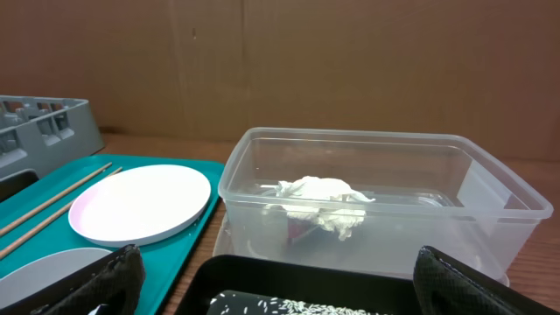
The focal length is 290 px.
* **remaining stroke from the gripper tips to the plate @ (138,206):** 269mm.
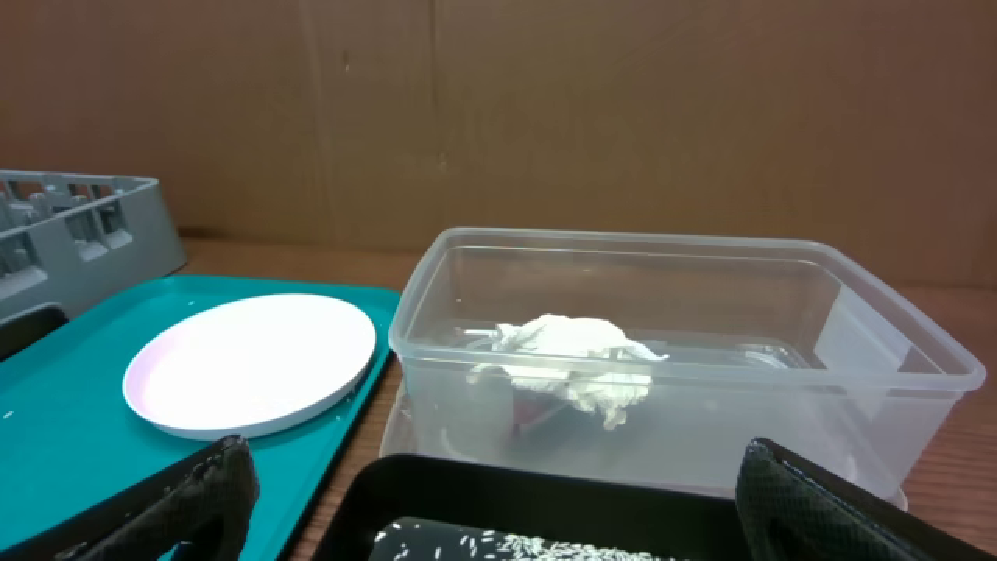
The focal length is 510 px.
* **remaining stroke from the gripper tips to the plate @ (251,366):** 272mm.
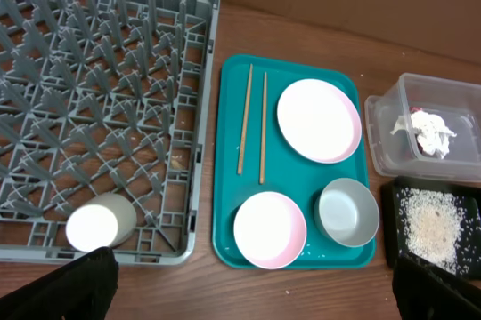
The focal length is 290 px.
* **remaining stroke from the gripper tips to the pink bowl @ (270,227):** 311mm.
